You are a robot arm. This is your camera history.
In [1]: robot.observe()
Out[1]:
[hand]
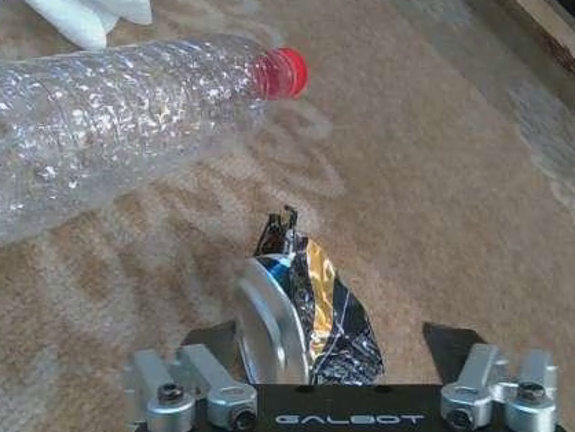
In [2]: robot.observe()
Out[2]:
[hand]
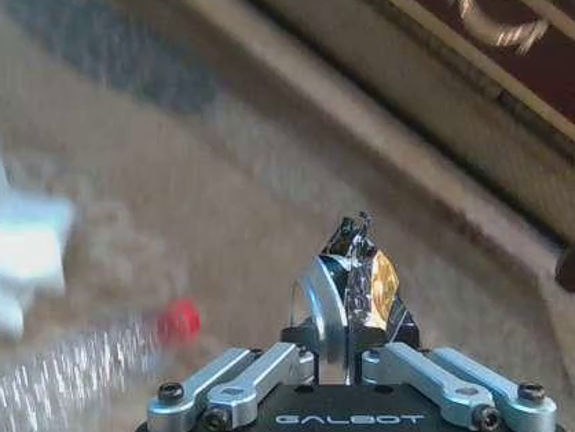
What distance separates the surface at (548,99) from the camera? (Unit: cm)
72.6
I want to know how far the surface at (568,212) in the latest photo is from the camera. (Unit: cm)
183.8
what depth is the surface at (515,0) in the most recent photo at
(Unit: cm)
69.1
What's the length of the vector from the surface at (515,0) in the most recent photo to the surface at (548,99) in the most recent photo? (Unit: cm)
14.0
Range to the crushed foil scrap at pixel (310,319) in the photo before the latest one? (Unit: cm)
21.3
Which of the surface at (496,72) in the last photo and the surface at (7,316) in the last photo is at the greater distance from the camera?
surface at (496,72) in the last photo
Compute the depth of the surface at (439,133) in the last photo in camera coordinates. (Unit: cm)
187.4
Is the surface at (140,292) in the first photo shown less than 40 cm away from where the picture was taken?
Yes
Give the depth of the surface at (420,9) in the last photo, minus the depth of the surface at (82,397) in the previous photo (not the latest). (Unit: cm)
53.0
